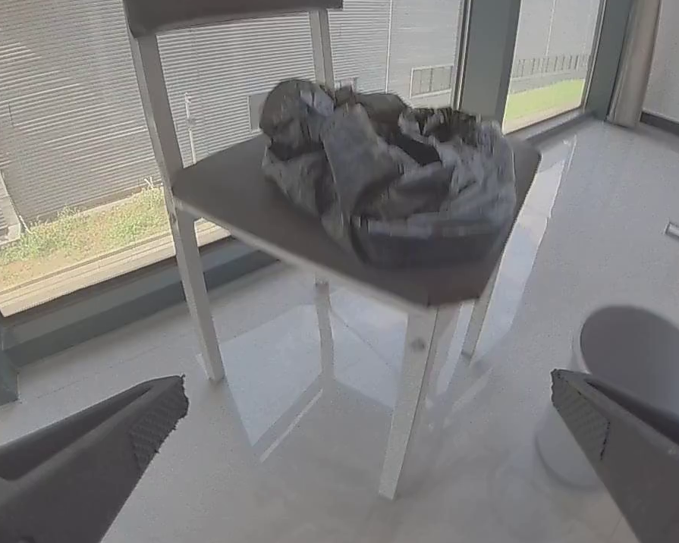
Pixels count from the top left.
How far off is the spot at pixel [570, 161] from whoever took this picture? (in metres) 1.567 m.
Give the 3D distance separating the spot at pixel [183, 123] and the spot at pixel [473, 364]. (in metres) 0.759 m.
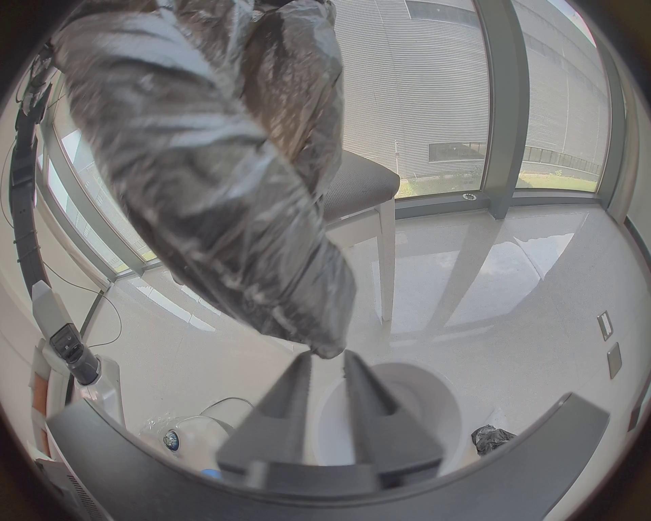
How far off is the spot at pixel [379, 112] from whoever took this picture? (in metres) 0.546 m.
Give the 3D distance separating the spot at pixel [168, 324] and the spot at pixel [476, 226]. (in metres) 1.675 m.
